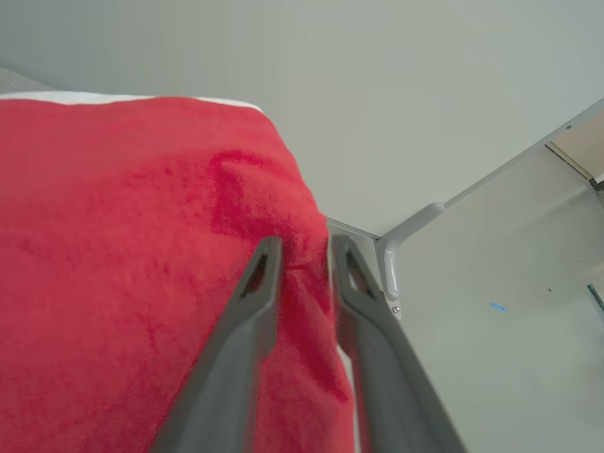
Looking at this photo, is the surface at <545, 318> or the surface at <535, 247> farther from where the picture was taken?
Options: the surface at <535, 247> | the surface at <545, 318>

the surface at <535, 247>

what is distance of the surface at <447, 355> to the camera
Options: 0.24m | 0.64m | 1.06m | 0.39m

1.06m

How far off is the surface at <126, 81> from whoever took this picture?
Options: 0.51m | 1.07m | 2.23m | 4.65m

0.51m

